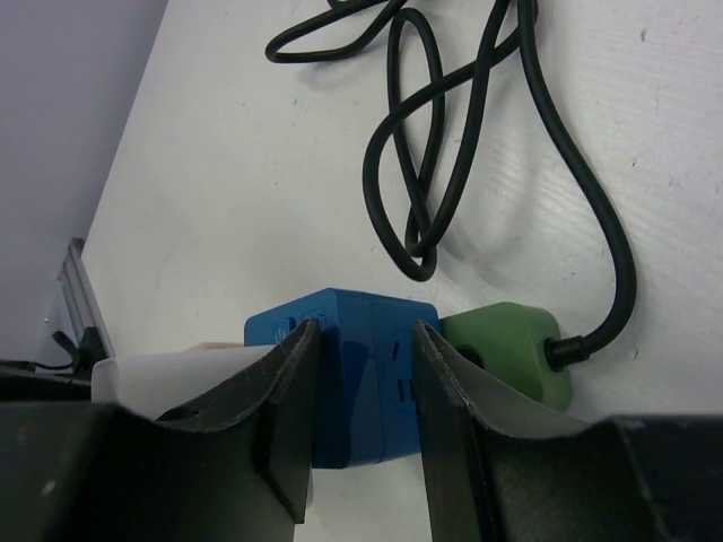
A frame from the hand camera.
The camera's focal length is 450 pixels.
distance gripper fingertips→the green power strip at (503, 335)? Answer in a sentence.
Distance from the claw tips to the green power strip at (503, 335) is estimated at 0.058 m.

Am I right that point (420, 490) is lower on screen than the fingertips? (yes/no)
Yes.

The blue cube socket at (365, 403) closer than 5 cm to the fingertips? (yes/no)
Yes.

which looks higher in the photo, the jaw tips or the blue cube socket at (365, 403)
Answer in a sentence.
In the photo, the jaw tips appear higher than the blue cube socket at (365, 403).

